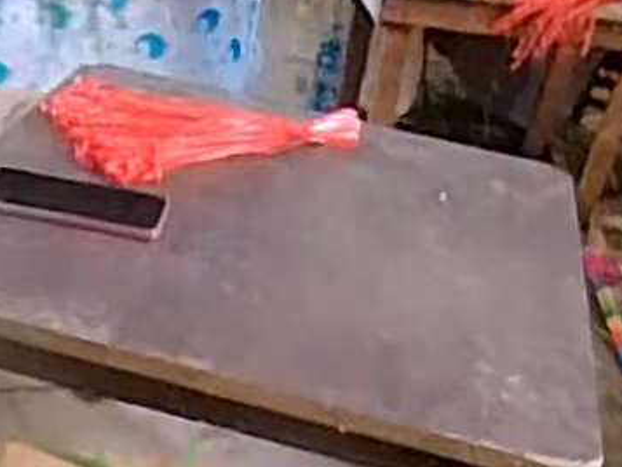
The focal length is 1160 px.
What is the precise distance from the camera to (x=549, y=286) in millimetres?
1067

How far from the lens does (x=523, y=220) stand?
1.180 metres

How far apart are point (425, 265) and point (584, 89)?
1708 millimetres

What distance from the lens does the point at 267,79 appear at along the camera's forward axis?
8.180 feet

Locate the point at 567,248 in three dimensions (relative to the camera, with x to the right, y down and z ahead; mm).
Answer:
(243, 14, 1147)

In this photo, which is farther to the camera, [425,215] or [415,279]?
[425,215]

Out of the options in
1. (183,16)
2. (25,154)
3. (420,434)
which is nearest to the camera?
(420,434)

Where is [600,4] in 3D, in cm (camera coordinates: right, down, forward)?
(49.4, -39.4, 208.0)

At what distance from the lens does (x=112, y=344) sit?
842 mm

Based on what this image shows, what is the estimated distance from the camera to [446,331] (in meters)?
0.941

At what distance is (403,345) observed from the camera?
0.909 meters

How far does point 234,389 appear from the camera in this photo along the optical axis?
2.688 ft

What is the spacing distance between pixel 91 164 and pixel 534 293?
0.421 m

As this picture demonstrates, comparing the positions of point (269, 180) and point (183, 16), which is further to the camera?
point (183, 16)

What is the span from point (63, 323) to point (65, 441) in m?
0.552

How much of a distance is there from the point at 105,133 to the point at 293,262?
0.846ft

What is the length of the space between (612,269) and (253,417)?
1327 mm

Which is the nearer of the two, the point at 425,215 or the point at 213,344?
the point at 213,344

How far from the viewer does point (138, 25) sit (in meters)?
1.919

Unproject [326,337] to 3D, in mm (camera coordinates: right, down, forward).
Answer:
(12, 80, 900)

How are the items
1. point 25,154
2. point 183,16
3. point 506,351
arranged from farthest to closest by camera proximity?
point 183,16, point 25,154, point 506,351

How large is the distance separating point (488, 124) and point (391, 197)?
1.341 metres

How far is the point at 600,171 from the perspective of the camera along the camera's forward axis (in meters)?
2.311
